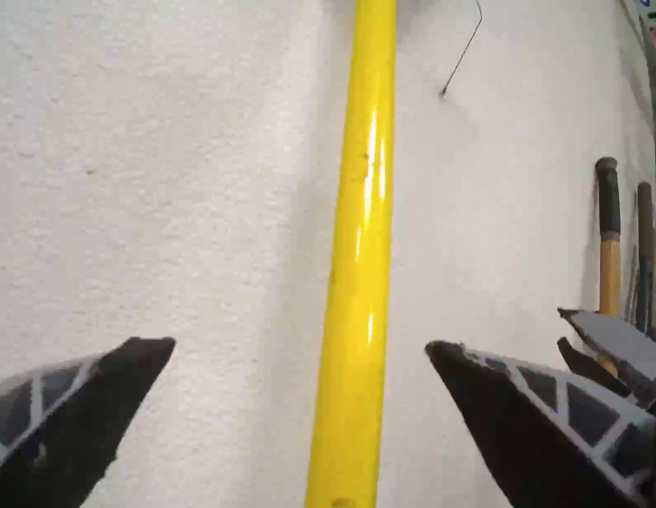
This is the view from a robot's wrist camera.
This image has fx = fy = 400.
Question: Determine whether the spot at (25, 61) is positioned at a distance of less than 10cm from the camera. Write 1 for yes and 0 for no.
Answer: 0

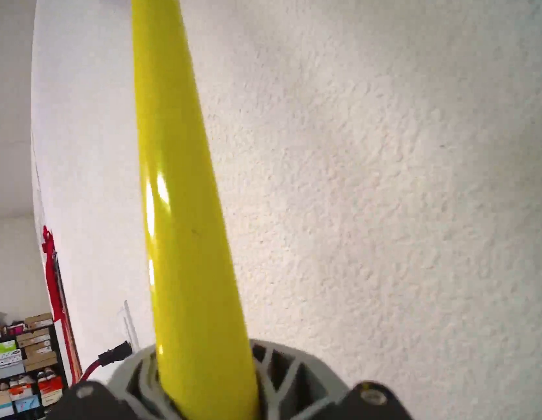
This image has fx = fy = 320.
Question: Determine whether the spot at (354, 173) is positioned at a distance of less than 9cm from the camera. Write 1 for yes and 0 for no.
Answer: 0

